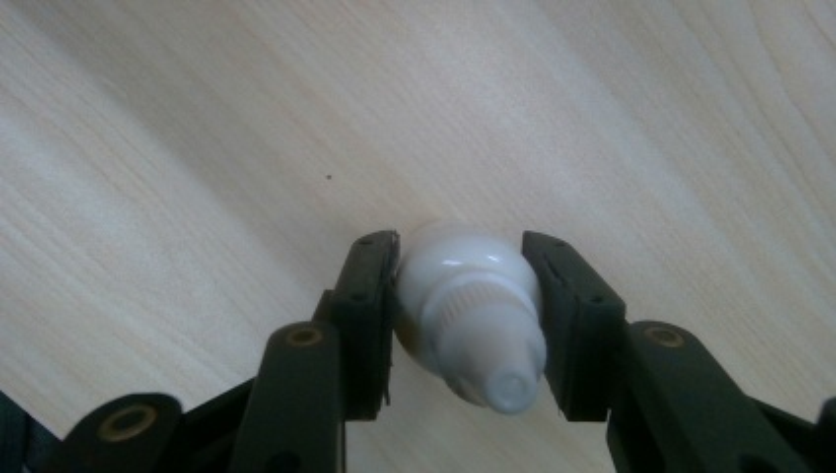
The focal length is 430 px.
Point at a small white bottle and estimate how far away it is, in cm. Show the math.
Location: (464, 296)
Edges: (399, 314), (539, 319)
Size in the image = √((539 − 399)² + (319 − 314)²) = 140 px
Actual size ≈ 2.7 cm
Depth = focal length × actual size ÷ size in the image = 430 × 2.7 ÷ 140 = 8.3 cm
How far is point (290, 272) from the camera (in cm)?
13.8
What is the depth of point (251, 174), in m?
0.13
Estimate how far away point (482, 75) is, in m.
0.13
